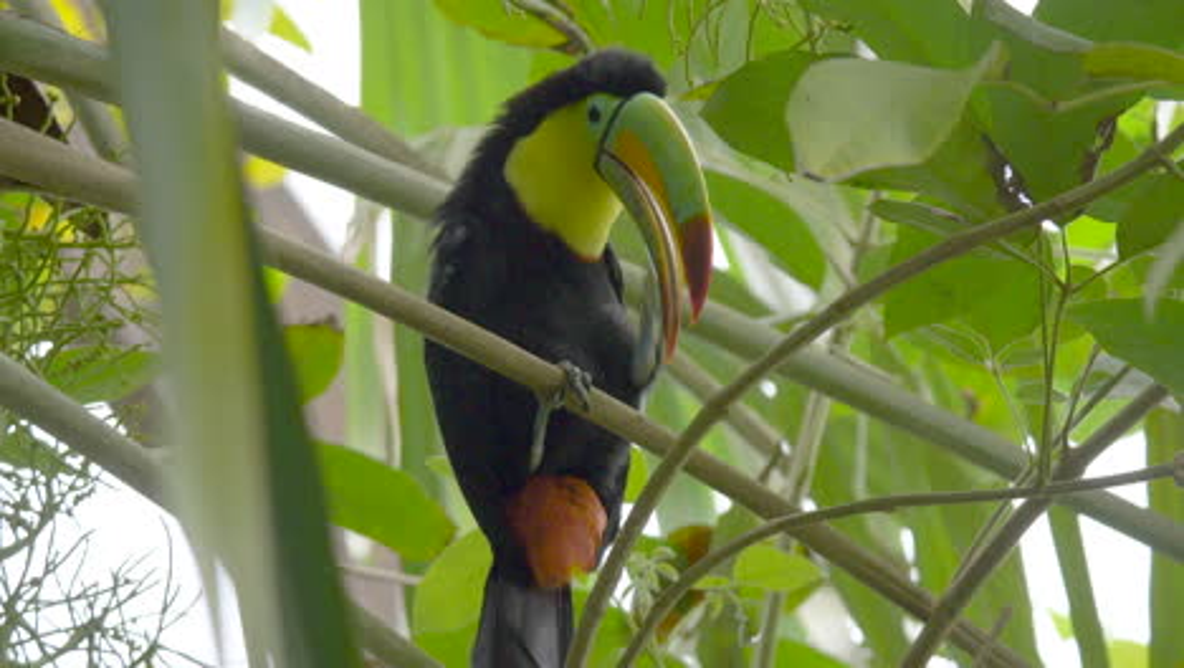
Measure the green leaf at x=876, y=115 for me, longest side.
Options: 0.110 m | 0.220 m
0.110 m
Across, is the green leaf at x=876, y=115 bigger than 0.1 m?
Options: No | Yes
No
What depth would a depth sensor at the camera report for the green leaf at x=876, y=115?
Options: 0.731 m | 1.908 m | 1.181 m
1.181 m
